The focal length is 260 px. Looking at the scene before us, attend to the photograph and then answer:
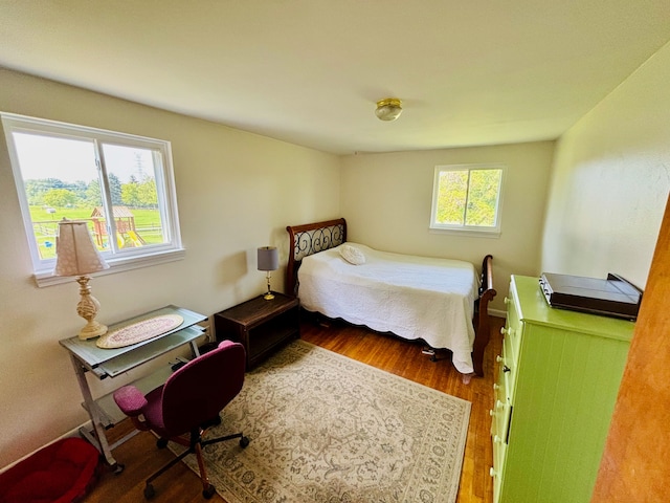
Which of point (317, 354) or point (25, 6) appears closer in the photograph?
point (25, 6)

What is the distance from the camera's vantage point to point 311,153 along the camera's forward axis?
3.81m

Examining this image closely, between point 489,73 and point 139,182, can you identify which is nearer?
point 489,73

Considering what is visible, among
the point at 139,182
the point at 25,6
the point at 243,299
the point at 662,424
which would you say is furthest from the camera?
the point at 243,299

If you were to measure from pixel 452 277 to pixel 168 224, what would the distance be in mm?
3015

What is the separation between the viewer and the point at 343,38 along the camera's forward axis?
3.57ft

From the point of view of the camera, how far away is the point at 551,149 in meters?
3.12

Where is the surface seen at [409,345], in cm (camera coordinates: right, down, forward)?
(87, 109, 298)

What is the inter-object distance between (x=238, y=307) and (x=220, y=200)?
115 centimetres

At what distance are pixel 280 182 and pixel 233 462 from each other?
2786 millimetres

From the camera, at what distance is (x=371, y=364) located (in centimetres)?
262

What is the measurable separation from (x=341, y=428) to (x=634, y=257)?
1.96 metres

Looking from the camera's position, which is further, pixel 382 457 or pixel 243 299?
pixel 243 299

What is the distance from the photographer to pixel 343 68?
1.36 m

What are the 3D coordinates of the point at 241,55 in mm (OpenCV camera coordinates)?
(-451, -945, 1235)

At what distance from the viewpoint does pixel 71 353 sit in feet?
5.16

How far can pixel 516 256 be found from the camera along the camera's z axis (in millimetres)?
3463

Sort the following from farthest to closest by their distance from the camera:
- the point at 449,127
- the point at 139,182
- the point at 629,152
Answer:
1. the point at 449,127
2. the point at 139,182
3. the point at 629,152

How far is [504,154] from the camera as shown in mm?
3385

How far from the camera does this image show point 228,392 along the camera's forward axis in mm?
1499

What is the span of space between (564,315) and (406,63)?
4.43ft

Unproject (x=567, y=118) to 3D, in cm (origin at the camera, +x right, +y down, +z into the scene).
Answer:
(199, -113, 220)

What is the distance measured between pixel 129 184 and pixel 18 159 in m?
0.58
